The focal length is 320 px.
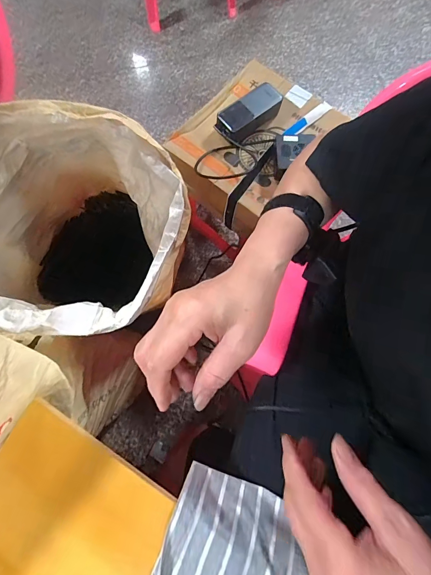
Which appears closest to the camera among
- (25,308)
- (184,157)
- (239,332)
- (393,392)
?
(239,332)

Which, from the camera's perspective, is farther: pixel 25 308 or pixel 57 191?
pixel 57 191

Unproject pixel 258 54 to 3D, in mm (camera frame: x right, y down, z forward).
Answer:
(168, -916, 1067)

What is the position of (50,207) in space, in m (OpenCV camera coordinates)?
(-0.403, -0.211, 0.753)

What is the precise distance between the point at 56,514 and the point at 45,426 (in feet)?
0.264

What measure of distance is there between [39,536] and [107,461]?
0.286 feet

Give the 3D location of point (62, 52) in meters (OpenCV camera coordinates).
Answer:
(-0.602, -0.931, 1.060)

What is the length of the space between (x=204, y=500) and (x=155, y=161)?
1.254 ft

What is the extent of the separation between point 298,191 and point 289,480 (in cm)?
24.9

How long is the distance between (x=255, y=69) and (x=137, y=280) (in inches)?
21.34

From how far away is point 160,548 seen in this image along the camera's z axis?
38.2 centimetres

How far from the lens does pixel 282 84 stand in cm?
59.7

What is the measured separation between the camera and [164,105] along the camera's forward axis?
1032 millimetres

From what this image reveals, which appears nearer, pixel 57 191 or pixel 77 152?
pixel 77 152

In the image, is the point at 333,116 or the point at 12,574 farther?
the point at 333,116

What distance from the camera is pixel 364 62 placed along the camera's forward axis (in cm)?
107.9

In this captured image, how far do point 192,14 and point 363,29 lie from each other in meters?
0.703

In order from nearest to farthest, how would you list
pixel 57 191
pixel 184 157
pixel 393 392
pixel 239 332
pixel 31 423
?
1. pixel 239 332
2. pixel 393 392
3. pixel 31 423
4. pixel 184 157
5. pixel 57 191

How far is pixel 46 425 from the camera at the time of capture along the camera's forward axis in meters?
0.397

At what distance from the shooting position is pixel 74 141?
53.5cm

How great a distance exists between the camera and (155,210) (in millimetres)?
497

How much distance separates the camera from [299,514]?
0.897 feet

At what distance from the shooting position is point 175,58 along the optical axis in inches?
41.17
